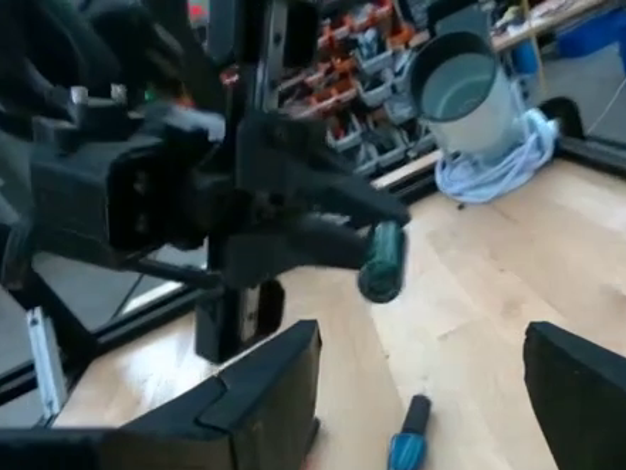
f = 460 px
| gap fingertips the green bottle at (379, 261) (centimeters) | 6.0 |
